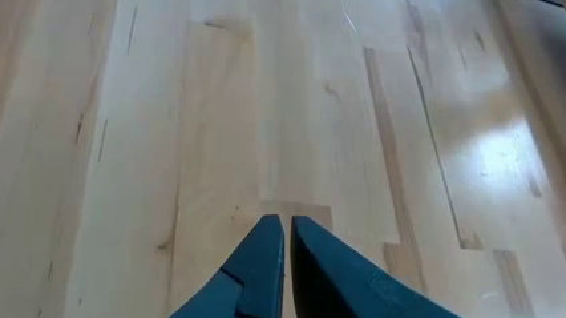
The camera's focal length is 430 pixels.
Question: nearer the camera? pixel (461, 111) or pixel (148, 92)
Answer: pixel (148, 92)

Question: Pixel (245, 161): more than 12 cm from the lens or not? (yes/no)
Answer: yes

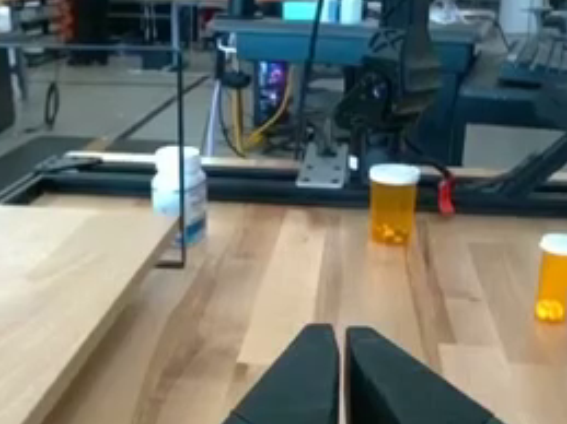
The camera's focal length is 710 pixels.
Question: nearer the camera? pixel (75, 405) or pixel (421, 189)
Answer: pixel (75, 405)

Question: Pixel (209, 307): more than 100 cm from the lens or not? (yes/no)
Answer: no

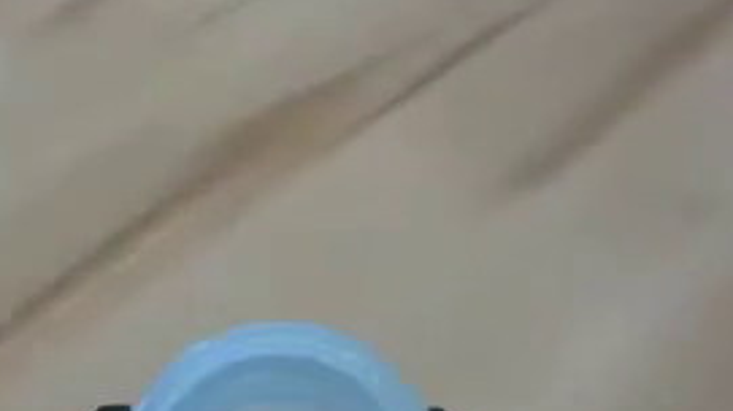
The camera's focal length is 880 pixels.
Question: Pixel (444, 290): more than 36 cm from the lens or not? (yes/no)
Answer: no

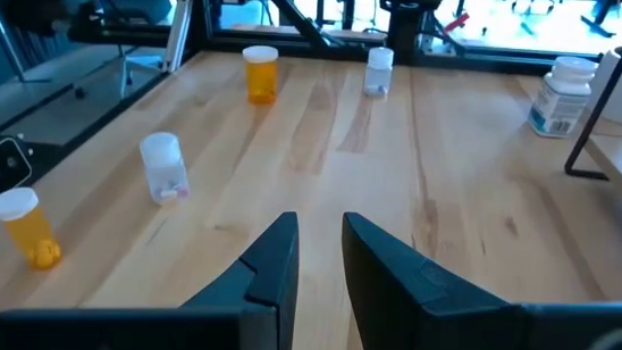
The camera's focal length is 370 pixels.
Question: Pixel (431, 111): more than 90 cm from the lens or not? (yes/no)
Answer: no

